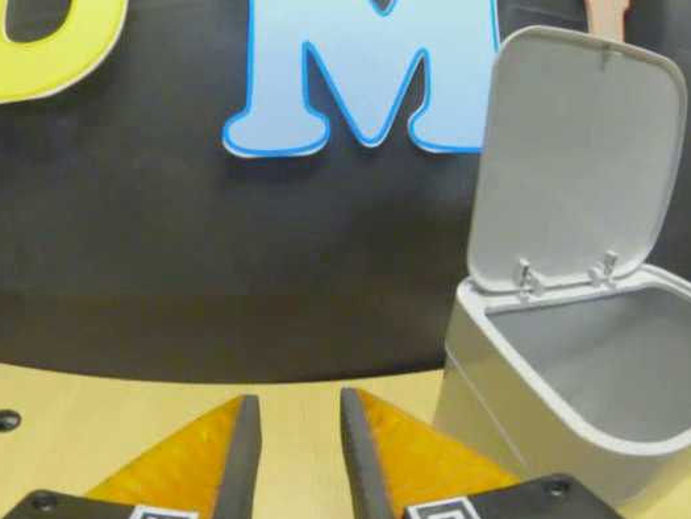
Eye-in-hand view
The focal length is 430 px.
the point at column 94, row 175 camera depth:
39 cm
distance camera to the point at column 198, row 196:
42 cm
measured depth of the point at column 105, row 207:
41 cm
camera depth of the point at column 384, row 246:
49 cm
